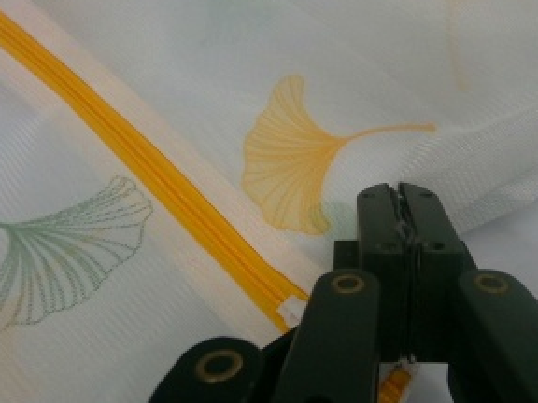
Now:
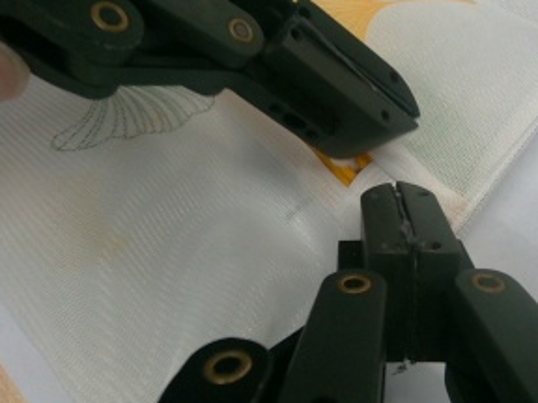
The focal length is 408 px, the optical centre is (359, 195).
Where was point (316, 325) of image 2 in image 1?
on the gripper
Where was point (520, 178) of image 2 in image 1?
hidden
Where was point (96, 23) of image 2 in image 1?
moved
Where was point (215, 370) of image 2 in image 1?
on the gripper
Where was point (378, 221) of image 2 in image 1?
on the gripper
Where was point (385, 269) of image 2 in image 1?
on the gripper
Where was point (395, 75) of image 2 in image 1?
moved
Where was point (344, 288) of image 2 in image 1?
on the gripper
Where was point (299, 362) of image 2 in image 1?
on the gripper
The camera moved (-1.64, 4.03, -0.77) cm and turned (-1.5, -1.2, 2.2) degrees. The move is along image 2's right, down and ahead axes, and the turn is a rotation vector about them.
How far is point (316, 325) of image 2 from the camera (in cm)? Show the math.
Same point in image 1: it moves with the camera, so can't triangulate
Depth by eye ≈ 5.8 cm
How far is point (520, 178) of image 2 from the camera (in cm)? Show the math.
Same point in image 1: hidden, so can't triangulate
Depth by eye ≈ 11.5 cm
